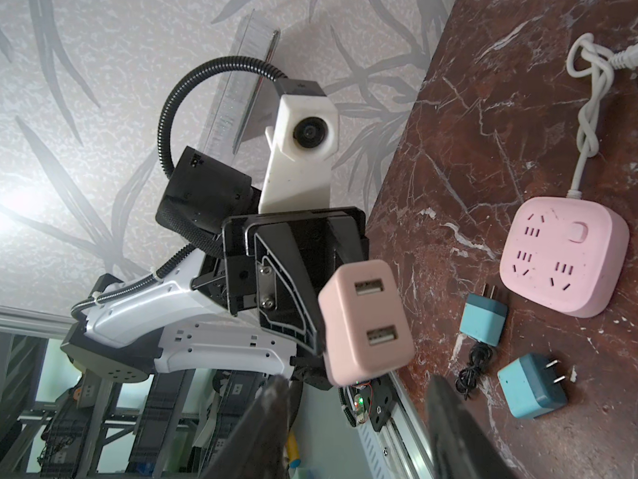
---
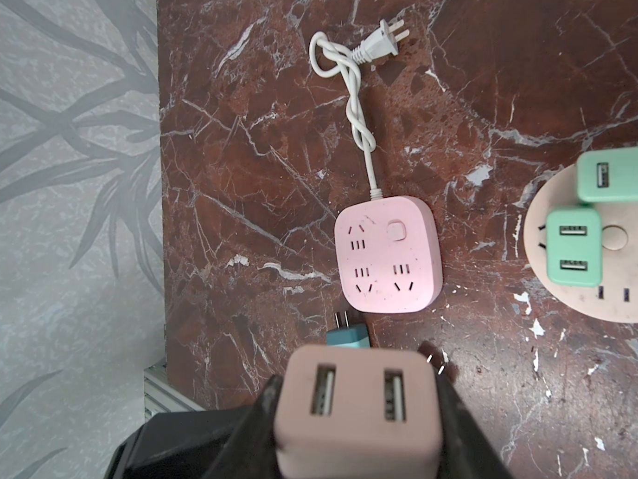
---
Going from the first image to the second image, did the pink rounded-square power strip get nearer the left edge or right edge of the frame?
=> left edge
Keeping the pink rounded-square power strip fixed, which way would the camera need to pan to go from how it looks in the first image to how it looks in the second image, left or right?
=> right
